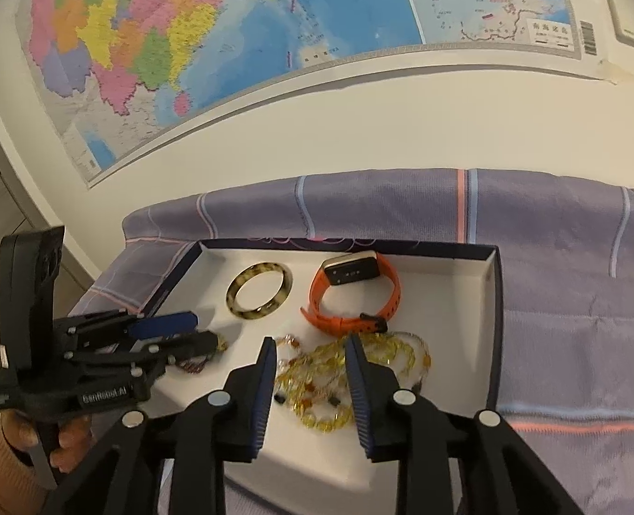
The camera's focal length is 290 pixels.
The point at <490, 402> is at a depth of 10.6 centimetres.
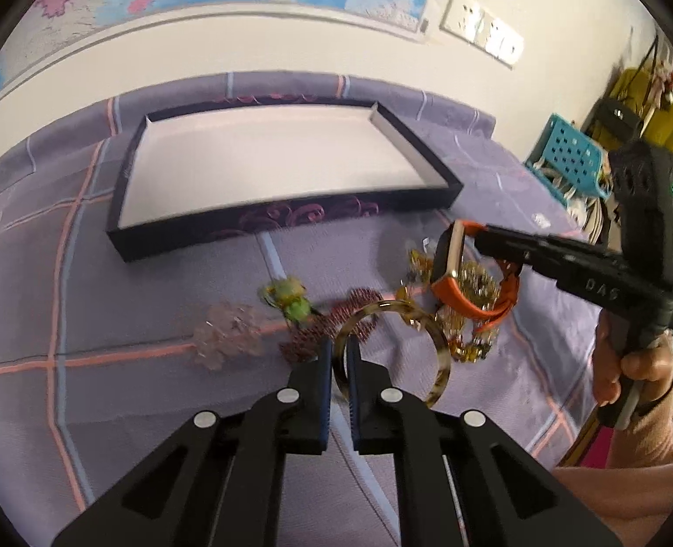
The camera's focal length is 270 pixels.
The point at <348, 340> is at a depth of 12.2 centimetres.
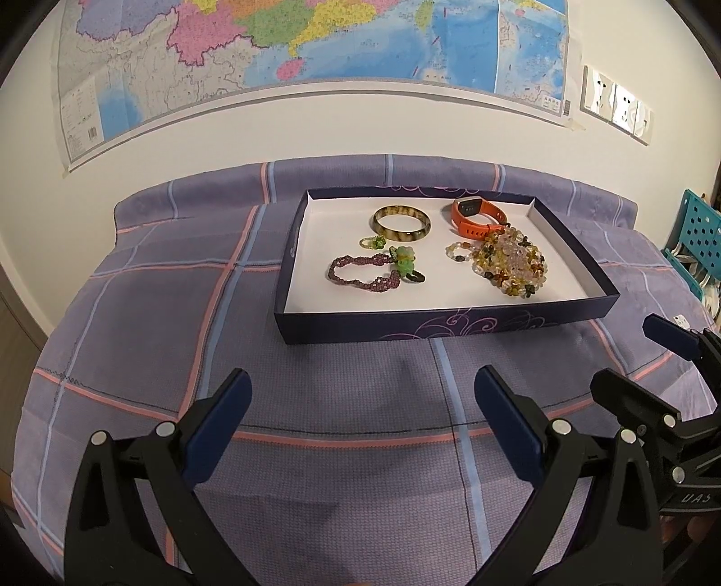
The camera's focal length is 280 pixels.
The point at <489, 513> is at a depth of 10.1 centimetres.
